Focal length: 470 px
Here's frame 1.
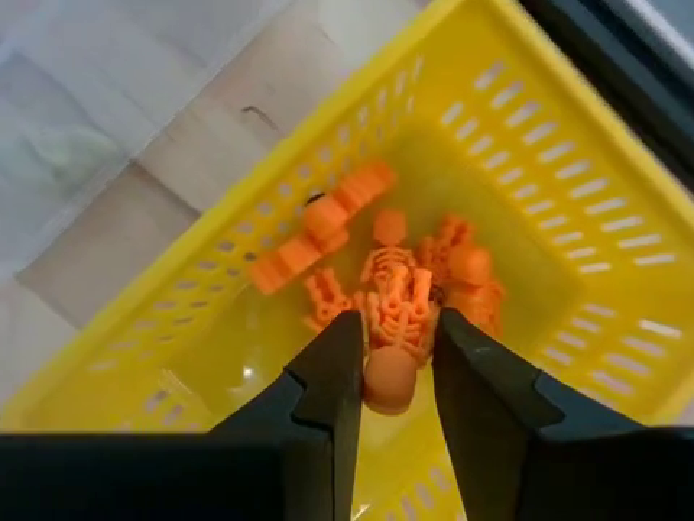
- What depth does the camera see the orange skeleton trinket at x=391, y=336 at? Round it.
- 10 centimetres.
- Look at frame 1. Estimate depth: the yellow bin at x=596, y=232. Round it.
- 14 centimetres.
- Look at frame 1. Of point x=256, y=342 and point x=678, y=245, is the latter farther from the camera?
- No.
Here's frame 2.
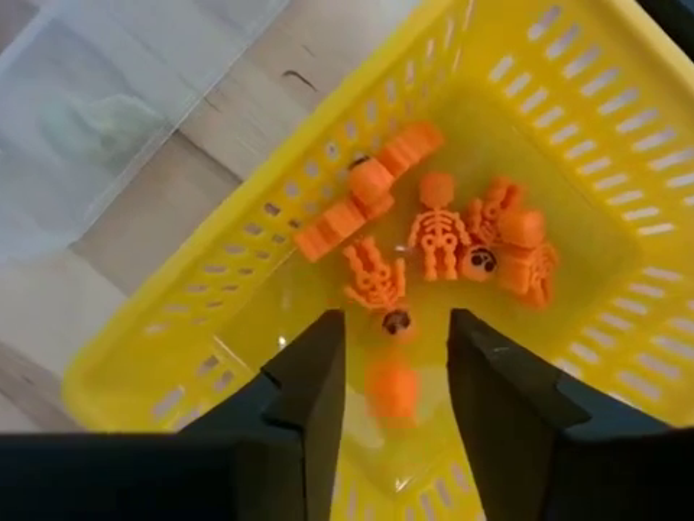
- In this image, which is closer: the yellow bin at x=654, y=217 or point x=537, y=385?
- Point x=537, y=385.
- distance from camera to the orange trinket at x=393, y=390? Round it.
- 15 centimetres.
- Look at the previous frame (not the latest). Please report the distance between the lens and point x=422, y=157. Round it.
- 16 centimetres.
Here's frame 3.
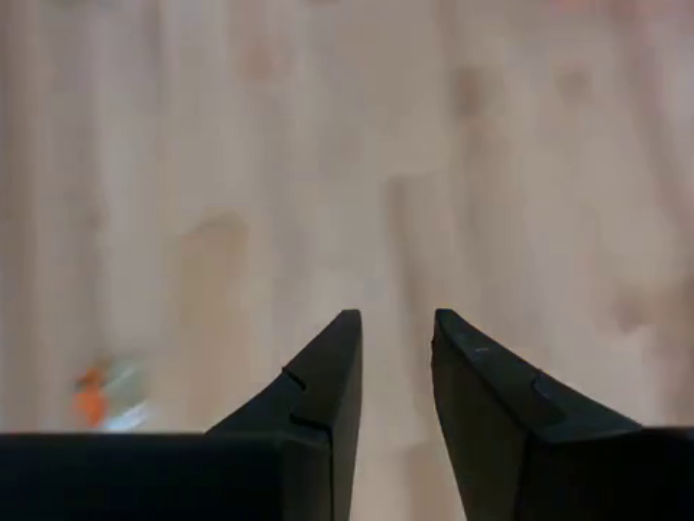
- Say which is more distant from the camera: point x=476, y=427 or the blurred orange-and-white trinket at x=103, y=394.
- The blurred orange-and-white trinket at x=103, y=394.
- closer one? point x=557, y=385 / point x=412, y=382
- Point x=557, y=385.
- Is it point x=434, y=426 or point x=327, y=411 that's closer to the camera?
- Point x=327, y=411.
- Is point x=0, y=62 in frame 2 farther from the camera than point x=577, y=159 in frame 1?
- Yes.
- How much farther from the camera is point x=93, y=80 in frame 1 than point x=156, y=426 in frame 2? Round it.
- 4 centimetres.
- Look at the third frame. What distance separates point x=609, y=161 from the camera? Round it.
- 28 centimetres.
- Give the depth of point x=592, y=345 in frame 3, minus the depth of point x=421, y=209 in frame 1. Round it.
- 10 centimetres.
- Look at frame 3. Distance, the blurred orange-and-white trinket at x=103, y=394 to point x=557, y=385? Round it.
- 27 centimetres.
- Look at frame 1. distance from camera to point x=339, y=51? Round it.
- 17 centimetres.
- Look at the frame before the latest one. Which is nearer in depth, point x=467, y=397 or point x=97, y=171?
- Point x=467, y=397.
